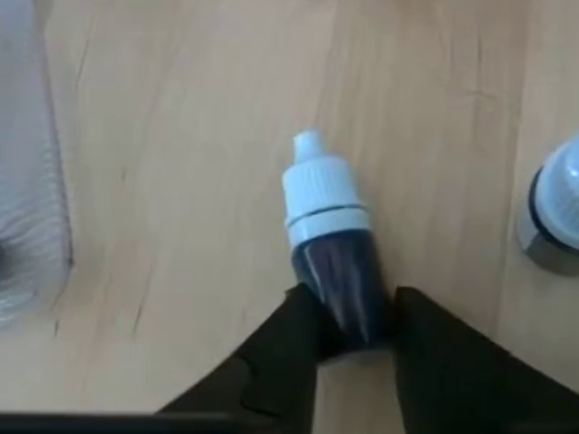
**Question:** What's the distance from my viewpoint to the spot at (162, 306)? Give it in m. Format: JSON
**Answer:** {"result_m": 0.123}

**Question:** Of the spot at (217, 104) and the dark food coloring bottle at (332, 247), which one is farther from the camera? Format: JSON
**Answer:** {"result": "spot at (217, 104)"}

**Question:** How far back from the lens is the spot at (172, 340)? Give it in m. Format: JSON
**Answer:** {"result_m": 0.120}

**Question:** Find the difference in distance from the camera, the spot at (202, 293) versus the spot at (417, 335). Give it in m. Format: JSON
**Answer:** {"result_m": 0.037}

